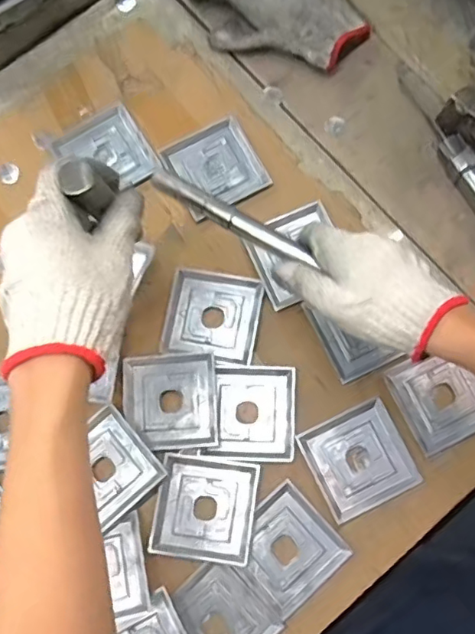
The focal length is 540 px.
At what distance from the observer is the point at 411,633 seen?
0.456 meters

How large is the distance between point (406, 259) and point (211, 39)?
365mm

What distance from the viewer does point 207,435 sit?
50.0 centimetres

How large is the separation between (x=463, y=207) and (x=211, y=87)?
0.972 feet

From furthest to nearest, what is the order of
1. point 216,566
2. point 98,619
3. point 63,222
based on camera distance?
point 216,566 > point 63,222 > point 98,619

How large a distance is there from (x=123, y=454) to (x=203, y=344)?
0.128m

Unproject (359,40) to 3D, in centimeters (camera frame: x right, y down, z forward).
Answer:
(13.2, -29.5, 61.2)

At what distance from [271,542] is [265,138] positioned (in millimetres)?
406

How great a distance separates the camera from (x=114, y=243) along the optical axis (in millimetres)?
384

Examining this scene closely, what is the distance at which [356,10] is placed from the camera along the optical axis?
2.071 ft

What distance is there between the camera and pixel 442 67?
1.869 ft

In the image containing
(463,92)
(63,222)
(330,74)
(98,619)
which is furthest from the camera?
(330,74)

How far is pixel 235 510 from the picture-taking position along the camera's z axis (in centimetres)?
48.1

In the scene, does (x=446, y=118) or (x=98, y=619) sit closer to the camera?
(x=98, y=619)

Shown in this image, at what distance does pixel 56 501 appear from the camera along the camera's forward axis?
0.304 m

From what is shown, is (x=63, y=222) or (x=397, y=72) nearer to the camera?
(x=63, y=222)

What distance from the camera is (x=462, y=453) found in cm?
48.6

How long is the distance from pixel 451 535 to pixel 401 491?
0.085 m

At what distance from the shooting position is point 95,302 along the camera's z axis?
35.7cm

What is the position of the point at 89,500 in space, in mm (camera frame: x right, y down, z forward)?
(-90, 111, 325)

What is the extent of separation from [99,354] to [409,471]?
0.998ft

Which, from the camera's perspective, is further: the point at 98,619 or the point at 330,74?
the point at 330,74

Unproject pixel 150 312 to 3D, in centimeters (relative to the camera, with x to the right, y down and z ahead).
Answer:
(-8.6, -0.3, 54.7)
